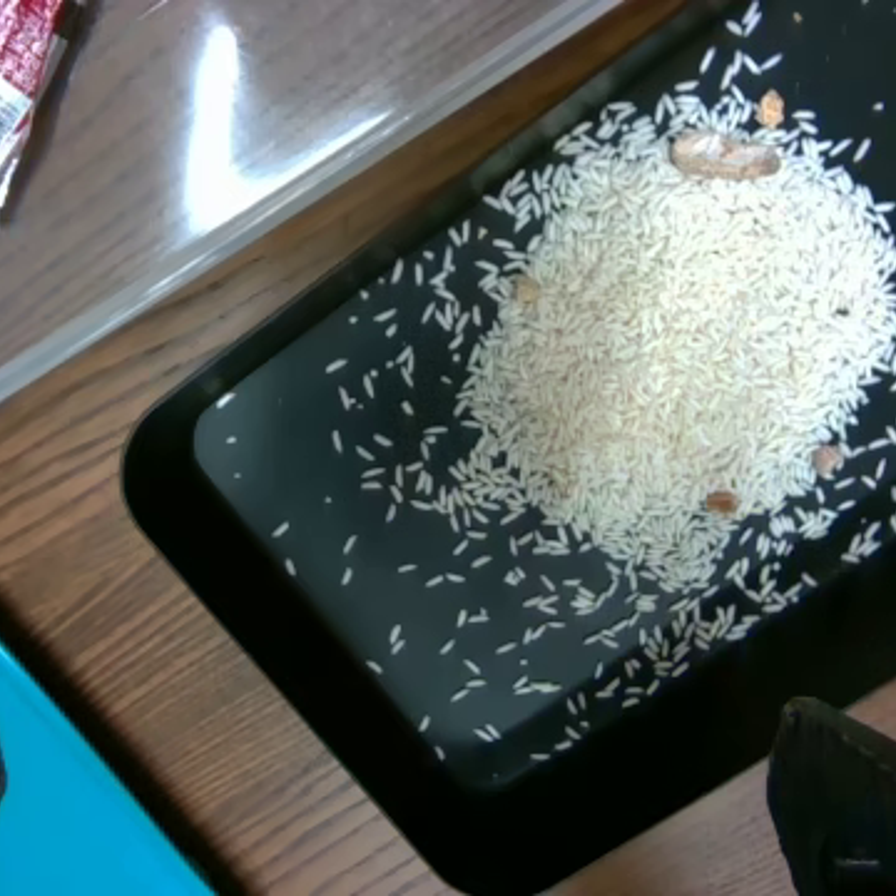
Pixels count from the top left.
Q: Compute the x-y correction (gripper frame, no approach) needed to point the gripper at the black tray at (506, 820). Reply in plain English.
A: To line the gripper up with the black tray at (506, 820) in its own frame, it should move 4.2 cm to the right and 15.8 cm down.
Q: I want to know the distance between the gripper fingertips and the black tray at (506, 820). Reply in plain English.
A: Distance from the claw tips to the black tray at (506, 820) is estimated at 20.5 cm.
